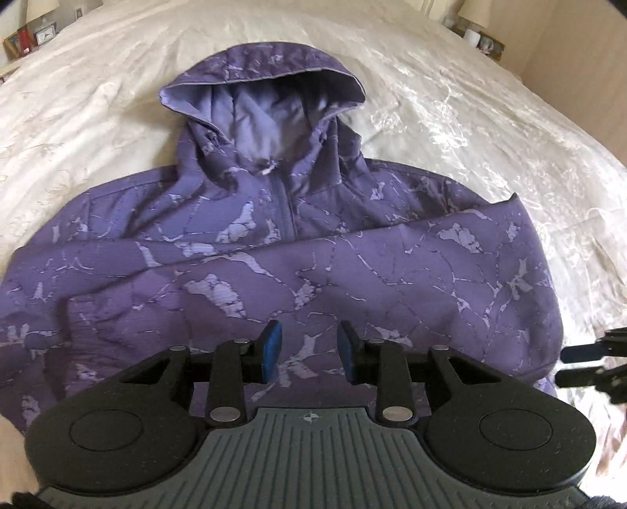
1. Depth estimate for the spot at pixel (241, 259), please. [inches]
approximately 6.8 in
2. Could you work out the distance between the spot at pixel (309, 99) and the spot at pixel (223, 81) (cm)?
approximately 11.7 cm
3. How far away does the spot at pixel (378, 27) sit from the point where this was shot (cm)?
approximately 62.5 cm
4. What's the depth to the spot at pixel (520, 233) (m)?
approximately 0.223 m
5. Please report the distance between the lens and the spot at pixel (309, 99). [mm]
approximately 320 mm
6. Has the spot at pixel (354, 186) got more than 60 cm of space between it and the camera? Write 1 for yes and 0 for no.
0
